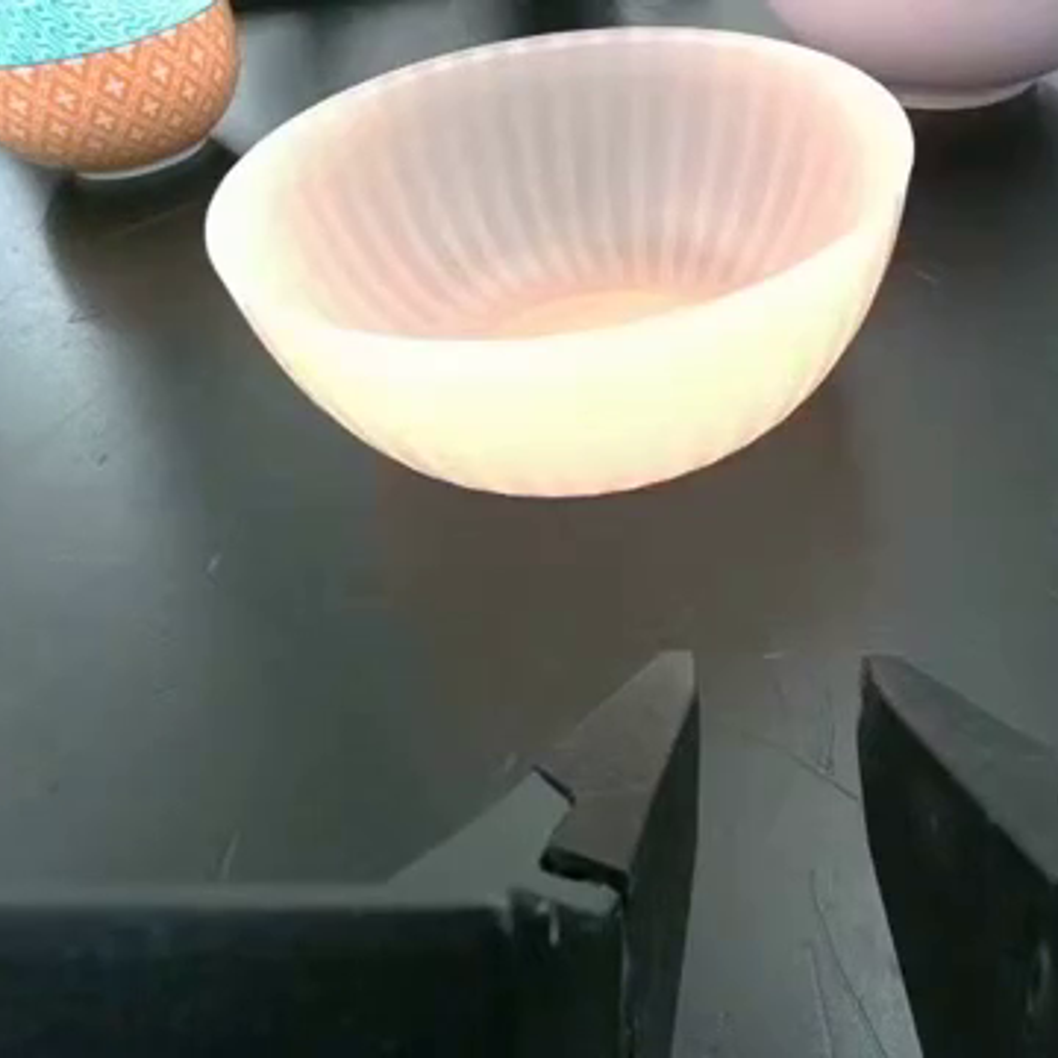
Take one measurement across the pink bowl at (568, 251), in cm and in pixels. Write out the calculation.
Physical span ~ 14.9 cm
Edges: (227, 289), (895, 241)
Span in the image = sqrt((895 - 227)**2 + (289 - 241)**2) = 670 px
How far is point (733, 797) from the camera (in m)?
0.183
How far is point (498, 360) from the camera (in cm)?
19.0
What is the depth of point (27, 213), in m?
0.378
